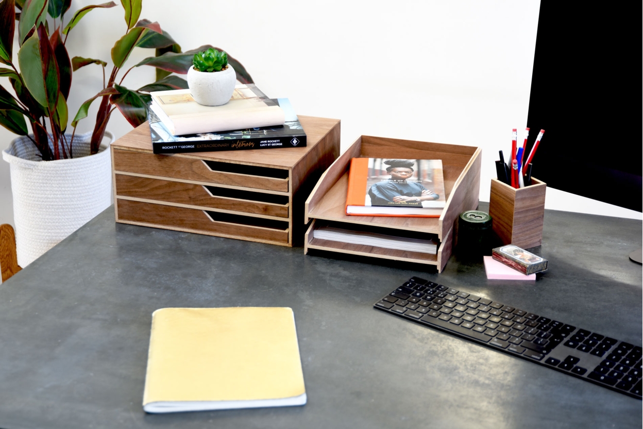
The distance between the lens and the wooden pencil holder is one hundred fifty-nine centimetres.
From where the picture was taken, the spot at pixel (389, 197) is about one hundred sixty centimetres away.
The range from the camera to the wooden desk organizer near (223, 186) is one hundred sixty-four centimetres.
